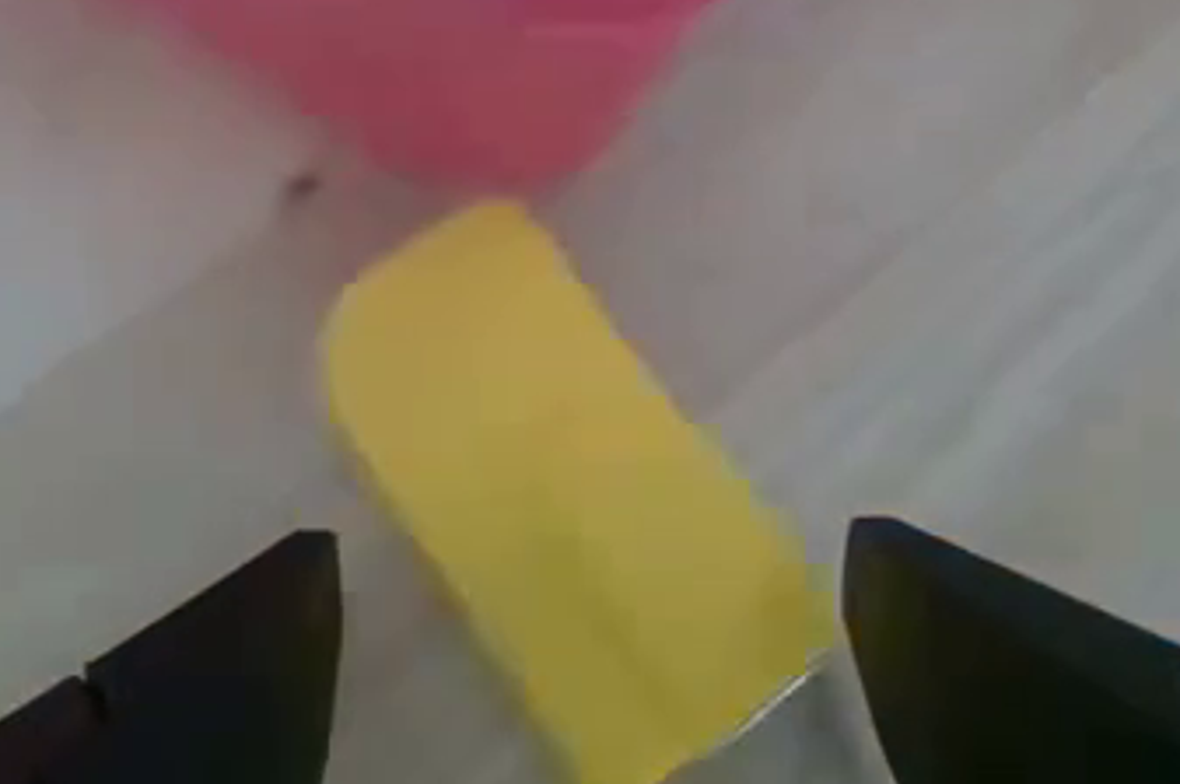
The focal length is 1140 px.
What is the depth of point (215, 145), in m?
0.129
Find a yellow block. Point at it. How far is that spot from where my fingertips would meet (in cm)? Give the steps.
Where the fingertips would meet: at (583, 562), depth ≈ 11.0 cm
Yellow block: at (614, 551), depth ≈ 11.6 cm
Ahead = object depth - fingertip depth = 11.6 - 11.0 = 0.6 cm
Right of the fingertips ≈ 0.4 cm
Down from the fingertips ≈ 0.0 cm
Total distance = sqrt(ahead^2 + right^2 + down^2) = sqrt(0.6^2 + 0.4^2 + 0.0^2) = 0.7 cm
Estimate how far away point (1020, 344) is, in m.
0.133
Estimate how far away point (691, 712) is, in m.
0.115
